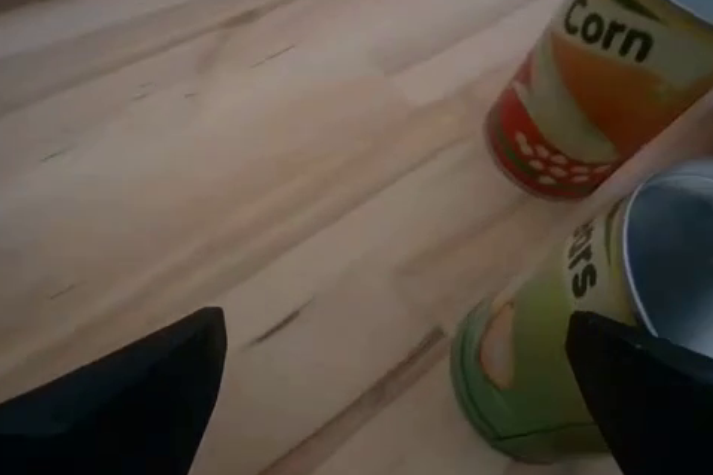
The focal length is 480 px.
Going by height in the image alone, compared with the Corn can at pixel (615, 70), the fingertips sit lower.
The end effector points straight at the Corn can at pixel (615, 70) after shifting 0.078 metres to the right and 0.058 metres up.
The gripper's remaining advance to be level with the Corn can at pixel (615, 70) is 0.084 metres.
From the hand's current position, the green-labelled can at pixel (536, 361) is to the right.
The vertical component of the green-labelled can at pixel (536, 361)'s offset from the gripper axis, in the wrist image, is 0.019 metres down.
